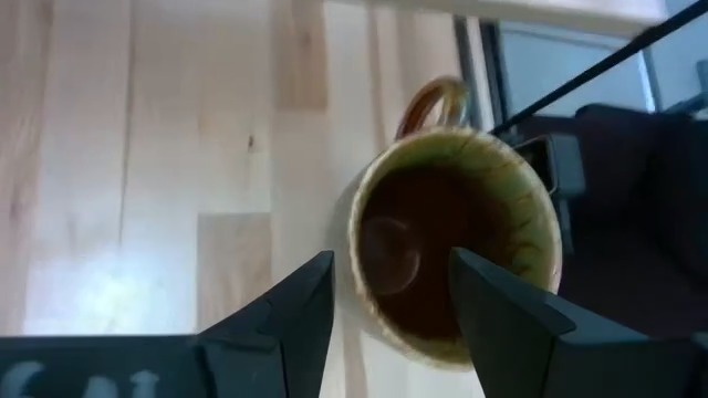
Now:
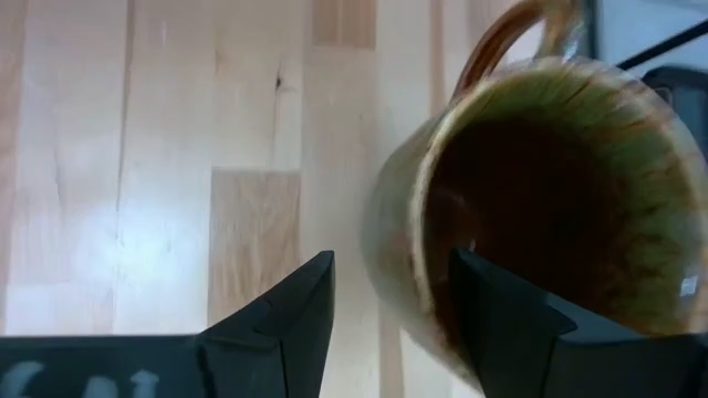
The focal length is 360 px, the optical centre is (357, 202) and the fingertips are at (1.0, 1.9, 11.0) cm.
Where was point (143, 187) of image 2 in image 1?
[140, 233]
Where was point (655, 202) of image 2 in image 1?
[525, 218]
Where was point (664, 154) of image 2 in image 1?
[524, 185]
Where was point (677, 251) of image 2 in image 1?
[541, 250]
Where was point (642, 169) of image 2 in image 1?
[515, 196]
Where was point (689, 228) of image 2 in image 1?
[547, 234]
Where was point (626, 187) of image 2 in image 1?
[507, 209]
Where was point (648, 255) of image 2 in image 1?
[525, 255]
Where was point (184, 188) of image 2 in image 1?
[174, 232]
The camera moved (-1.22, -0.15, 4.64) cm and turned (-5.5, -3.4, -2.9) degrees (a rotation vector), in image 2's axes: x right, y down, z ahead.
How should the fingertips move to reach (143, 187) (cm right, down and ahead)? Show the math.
Same point in image 1: (140, 233)
Lens distortion: small
Without the rotation = (140, 233) rotated by (5.5, 3.4, 2.9) degrees = (168, 188)
Disparity in x = 168 - 143 = 25 px
Pixels from centre = 168 - 357 = -189 px
Depth = (focal length · move right - pixels from centre · move ahead) / disparity = (360 · (-1.22) - (-189) · 4.64) / 25 = (-439.2 - (-876.96)) / 25 = 437.76 / 25 = 17.5 cm
Right of the camera ≈ -10.6 cm
Down from the camera ≈ -0.7 cm
Offset = (right, down, depth) - fingertips = (-10.6, -0.7, 17.5) - (1.0, 1.9, 11.0) = (-11.6, -2.6, 6.5) cm
Would the fingertips close on that exact spot? no
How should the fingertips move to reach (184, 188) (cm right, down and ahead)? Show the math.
Same point in image 1: (174, 232)
Lens distortion: small
Without the rotation = (174, 232) rotated by (5.5, 3.4, 2.9) degrees = (200, 189)
Disparity in x = 200 - 184 = 16 px
Pixels from centre = 200 - 357 = -157 px
Depth = (focal length · move right - pixels from centre · move ahead) / disparity = (360 · (-1.22) - (-157) · 4.64) / 16 = (-439.2 - (-728.48)) / 16 = 289.28 / 16 = 18.1 cm
Right of the camera = (x - centre x) · depth / focal length = (184 - 357) · 18.1 / 360 = -8.7 cm
Down from the camera = (y - centre y) · depth / focal length = (188 - 202) · 18.1 / 360 = -0.7 cm
Offset = (right, down, depth) - fingertips = (-8.7, -0.7, 18.1) - (1.0, 1.9, 11.0) = (-9.7, -2.6, 7.1) cm
Would the fingertips close on that exact spot? no
